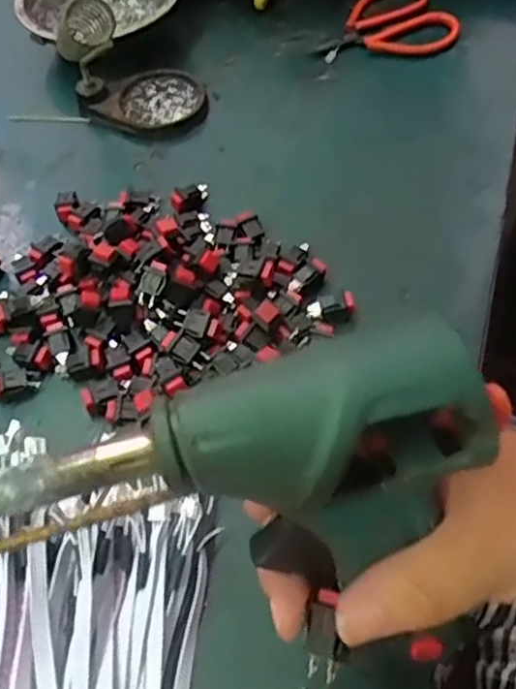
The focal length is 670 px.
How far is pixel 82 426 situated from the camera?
13.97 inches

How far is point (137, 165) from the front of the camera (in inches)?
17.68

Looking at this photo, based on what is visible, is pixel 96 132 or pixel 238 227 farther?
pixel 96 132

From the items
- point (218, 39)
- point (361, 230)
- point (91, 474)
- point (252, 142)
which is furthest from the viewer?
point (218, 39)

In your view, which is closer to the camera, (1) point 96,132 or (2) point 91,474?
(2) point 91,474

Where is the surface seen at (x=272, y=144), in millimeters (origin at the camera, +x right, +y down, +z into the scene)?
(10, -136, 448)

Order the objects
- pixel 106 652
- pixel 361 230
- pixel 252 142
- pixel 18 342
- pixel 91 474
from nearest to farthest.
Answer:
pixel 91 474 → pixel 106 652 → pixel 18 342 → pixel 361 230 → pixel 252 142

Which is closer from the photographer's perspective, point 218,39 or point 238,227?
point 238,227

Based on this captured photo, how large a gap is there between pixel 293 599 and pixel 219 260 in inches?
8.54

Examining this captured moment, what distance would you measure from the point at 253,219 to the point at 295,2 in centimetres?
23.0

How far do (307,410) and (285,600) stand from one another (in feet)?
0.257

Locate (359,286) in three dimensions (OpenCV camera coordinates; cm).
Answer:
(5.8, -3.4, 38.6)

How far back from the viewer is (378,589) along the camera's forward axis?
0.205 meters

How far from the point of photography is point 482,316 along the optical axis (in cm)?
37.7

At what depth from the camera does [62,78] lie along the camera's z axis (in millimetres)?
487

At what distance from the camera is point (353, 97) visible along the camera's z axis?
46.8 cm

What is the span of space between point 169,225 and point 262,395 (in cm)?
23.6

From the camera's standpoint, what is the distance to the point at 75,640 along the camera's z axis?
28.1 centimetres

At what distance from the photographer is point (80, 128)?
47.4 centimetres

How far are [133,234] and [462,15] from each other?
1.025 ft

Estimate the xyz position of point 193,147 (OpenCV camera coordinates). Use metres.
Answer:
(-0.045, -0.137, 0.457)

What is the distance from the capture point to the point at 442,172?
16.96 inches

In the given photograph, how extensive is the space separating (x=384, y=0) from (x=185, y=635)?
1.540 ft
